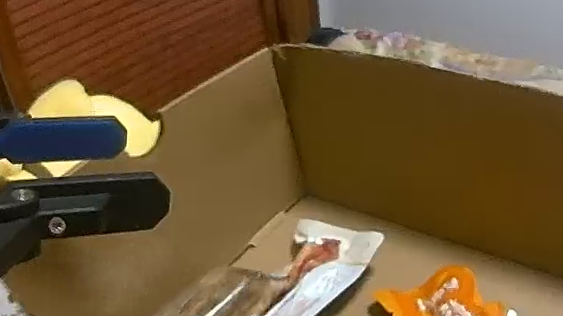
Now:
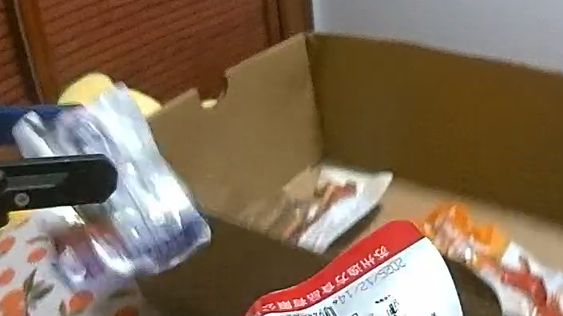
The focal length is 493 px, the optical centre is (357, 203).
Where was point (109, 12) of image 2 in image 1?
[85, 10]
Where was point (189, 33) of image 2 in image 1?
[176, 28]
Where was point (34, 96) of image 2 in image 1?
[9, 105]
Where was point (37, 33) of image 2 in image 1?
[7, 37]
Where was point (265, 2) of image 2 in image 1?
out of view
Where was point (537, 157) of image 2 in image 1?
out of view
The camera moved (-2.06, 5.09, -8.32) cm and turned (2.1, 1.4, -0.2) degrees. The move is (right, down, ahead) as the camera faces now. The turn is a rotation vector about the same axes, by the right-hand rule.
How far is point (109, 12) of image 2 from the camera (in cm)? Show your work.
Match in image 1: (85, 10)
Lens distortion: too large to triangulate
Estimated depth ≈ 83.1 cm
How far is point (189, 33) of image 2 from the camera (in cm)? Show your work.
Match in image 1: (176, 28)
Lens distortion: too large to triangulate
Estimated depth ≈ 104.1 cm
